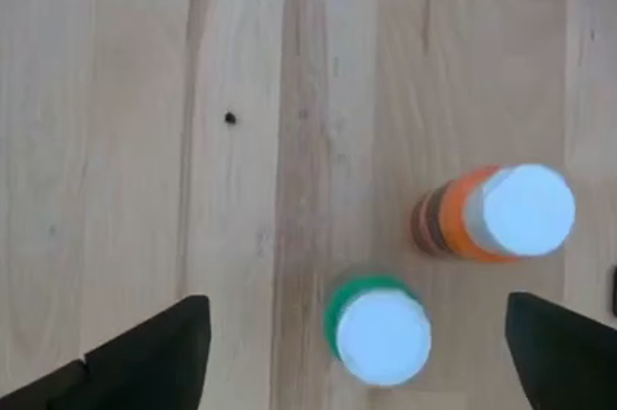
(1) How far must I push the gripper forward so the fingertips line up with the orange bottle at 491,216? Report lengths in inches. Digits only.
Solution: 1.4
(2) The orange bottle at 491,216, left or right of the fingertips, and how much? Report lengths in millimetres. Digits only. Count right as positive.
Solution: 41
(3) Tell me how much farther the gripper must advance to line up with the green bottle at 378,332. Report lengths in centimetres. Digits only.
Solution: 2.5
